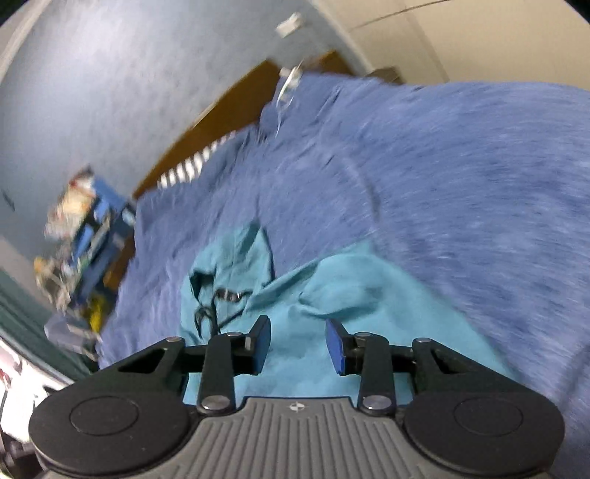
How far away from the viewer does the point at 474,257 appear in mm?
231

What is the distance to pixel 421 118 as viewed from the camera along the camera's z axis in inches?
16.35

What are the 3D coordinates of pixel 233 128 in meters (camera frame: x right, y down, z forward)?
(-0.472, -0.902, 1.799)

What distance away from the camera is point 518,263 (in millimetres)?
190

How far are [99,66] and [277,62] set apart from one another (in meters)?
1.409

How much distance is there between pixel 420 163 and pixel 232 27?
1.909 m

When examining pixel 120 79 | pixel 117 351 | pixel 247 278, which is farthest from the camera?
pixel 120 79

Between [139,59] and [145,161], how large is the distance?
84.8 cm

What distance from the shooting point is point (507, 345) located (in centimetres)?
16.2

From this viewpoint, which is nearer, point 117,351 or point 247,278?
point 247,278

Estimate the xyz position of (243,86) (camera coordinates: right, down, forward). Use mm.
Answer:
(-389, -1178, 1646)

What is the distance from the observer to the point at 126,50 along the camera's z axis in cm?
129.1

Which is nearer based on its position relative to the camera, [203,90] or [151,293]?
[151,293]

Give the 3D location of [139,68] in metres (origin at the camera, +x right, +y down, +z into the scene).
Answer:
(-1.179, -1.363, 1.415)

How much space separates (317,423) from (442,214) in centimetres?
30.2

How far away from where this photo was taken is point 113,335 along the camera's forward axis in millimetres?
899

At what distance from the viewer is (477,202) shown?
25.8 centimetres

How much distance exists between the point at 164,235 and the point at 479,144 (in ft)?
5.096

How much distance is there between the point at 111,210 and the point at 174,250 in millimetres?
1198

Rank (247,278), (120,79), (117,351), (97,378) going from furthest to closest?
(120,79) → (117,351) → (247,278) → (97,378)

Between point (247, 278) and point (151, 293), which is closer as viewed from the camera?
point (247, 278)

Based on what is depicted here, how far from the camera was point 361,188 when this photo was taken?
432mm

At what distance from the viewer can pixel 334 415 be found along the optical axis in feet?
0.178
